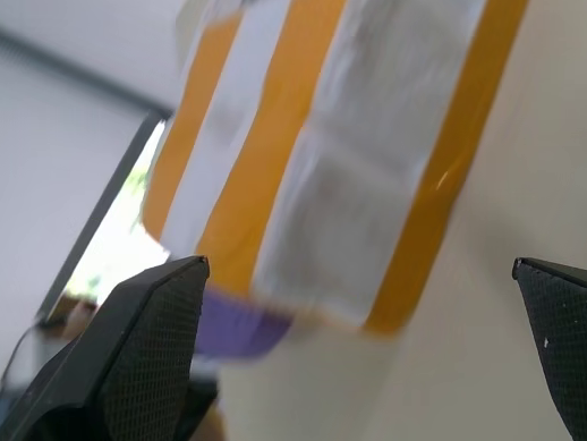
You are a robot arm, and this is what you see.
Q1. Who's closer to the camera, the spot at pixel (393,242) or the spot at pixel (292,177)?
A1. spot at pixel (292,177)

Q2. Which is closer to the camera if you compare the spot at pixel (211,27) and the spot at pixel (337,194)?
A2. spot at pixel (337,194)

Q3. From where this photo was taken, how far away is the spot at pixel (418,60) (cm)? Number only.
A3. 19.1

Q4. What's the distance between the spot at pixel (211,27) and the spot at pixel (393,242) (cm)? Number only.
A4. 17.8

Q5. The spot at pixel (335,99) is how far from the spot at pixel (580,363) (cm)? Number only.
A5. 13.0

Q6. Measure the straight-line distance from the spot at pixel (337,194) to the spot at pixel (418,60). Answer in cm. Number only.
A6. 6.8

